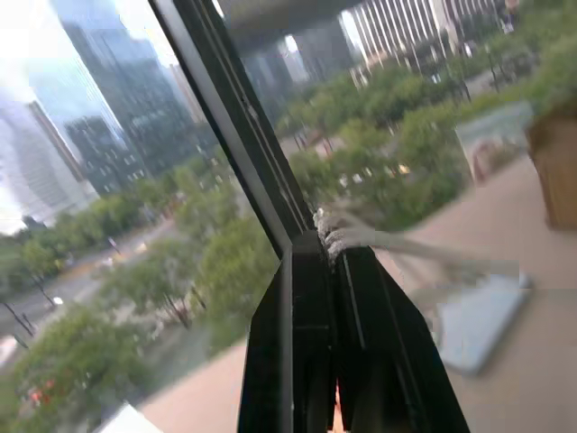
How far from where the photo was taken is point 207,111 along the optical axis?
2.549 ft

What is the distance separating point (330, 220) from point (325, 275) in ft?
0.10

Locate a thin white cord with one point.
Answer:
(397, 245)

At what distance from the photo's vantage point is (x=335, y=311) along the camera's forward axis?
7.1cm

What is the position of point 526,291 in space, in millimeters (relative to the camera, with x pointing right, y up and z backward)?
(230, -71, -339)

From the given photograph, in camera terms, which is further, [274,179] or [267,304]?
[274,179]

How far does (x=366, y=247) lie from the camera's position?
80 millimetres

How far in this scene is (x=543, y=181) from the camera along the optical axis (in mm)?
439

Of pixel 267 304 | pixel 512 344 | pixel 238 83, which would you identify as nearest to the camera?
pixel 267 304

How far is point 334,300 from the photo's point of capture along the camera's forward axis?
0.239 feet

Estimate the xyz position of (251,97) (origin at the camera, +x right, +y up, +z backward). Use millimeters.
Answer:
(-76, 252, -742)

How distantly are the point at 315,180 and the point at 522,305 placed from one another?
0.73m

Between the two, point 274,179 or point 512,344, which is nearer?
point 512,344

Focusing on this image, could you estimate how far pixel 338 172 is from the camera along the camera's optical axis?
3.385ft

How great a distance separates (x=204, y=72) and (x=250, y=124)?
0.14 metres

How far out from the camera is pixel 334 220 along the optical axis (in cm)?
10.1

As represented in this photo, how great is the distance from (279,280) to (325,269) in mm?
10

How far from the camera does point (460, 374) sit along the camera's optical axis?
298 mm
